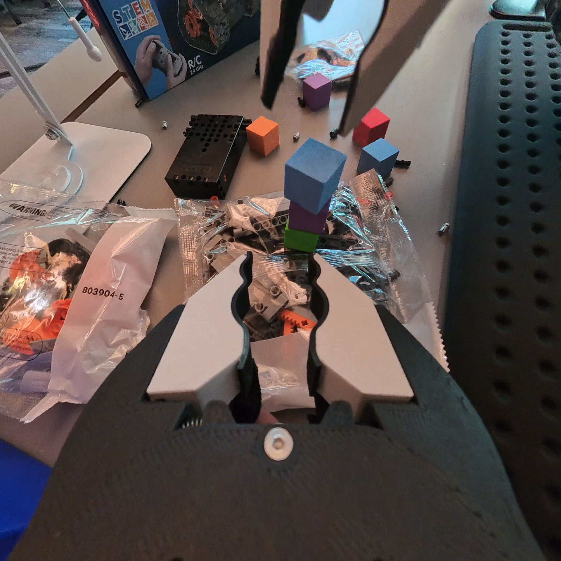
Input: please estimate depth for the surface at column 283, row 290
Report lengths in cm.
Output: ~17.5 cm
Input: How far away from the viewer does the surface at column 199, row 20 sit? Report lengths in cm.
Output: ~31.5 cm
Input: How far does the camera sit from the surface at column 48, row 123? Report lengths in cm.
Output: ~28.0 cm
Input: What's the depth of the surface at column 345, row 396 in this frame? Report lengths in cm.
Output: ~6.5 cm
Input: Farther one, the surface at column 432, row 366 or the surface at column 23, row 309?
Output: the surface at column 23, row 309
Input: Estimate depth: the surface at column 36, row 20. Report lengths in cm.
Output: ~243.3 cm
